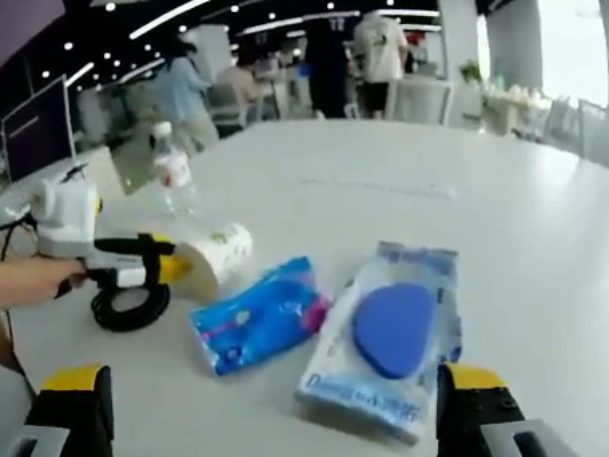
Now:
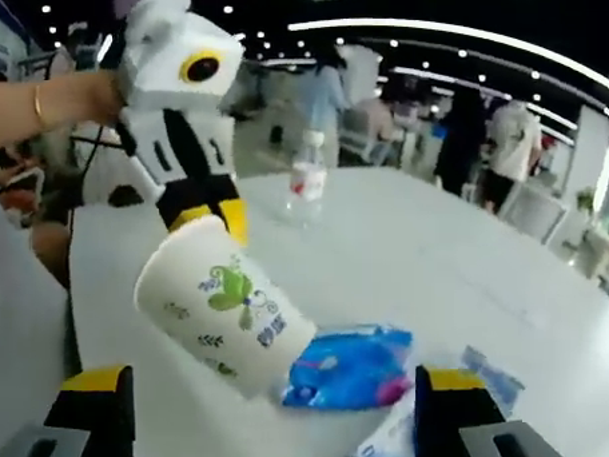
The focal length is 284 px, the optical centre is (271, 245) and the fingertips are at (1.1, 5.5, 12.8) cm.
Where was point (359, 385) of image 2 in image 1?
[279, 324]
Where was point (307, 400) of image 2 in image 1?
[237, 360]
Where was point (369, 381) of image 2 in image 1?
[287, 317]
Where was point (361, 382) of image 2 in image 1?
[279, 321]
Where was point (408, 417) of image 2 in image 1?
[340, 333]
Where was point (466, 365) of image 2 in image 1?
[385, 259]
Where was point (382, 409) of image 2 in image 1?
[312, 337]
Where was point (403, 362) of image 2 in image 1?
[315, 285]
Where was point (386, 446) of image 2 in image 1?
[331, 368]
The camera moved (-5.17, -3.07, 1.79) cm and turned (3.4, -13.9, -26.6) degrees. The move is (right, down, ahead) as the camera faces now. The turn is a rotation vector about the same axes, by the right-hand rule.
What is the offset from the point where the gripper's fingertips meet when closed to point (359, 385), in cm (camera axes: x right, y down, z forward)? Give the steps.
In image 1: (279, 324)
Lens distortion: too large to triangulate
Estimated depth ≈ 22.5 cm
Right of the camera ≈ 8.0 cm
Down from the camera ≈ 12.7 cm
From the fingertips = (right, down, depth) - fingertips = (8.0, 12.7, 22.5) - (1.1, 5.5, 12.8) = (6.9, 7.2, 9.7) cm
Would closing now pinch that exact spot? no
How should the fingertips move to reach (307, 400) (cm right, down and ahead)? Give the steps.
In image 1: (237, 360)
Lens distortion: too large to triangulate
Estimated depth ≈ 21.2 cm
Right of the camera ≈ 3.1 cm
Down from the camera ≈ 13.0 cm
From the fingertips = (right, down, depth) - fingertips = (3.1, 13.0, 21.2) - (1.1, 5.5, 12.8) = (2.0, 7.5, 8.4) cm
Would closing now pinch that exact spot? no
